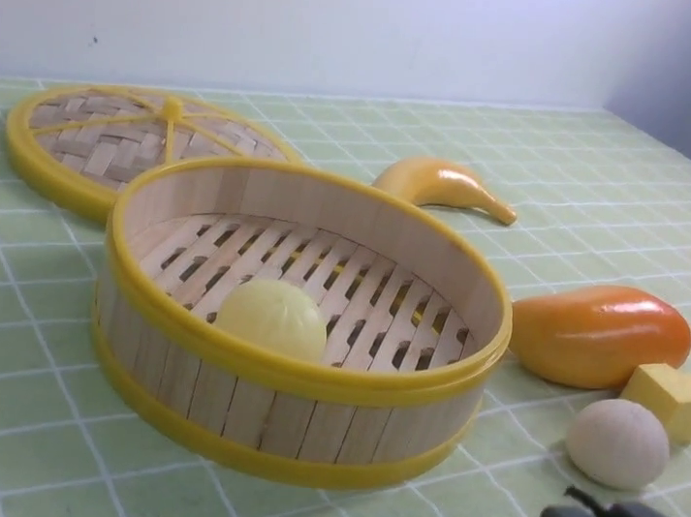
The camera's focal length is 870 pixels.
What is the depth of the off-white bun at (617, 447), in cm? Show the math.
Actual size ≈ 4.7 cm
Endpoints: (599, 483), (639, 405)
Apparent size = √((639 − 599)² + (483 − 405)²) = 88 px
Depth = focal length × actual size ÷ apparent size = 870 × 4.7 ÷ 88 = 46.5 cm
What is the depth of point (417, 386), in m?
0.391
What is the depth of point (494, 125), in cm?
95.4
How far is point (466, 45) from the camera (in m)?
0.925
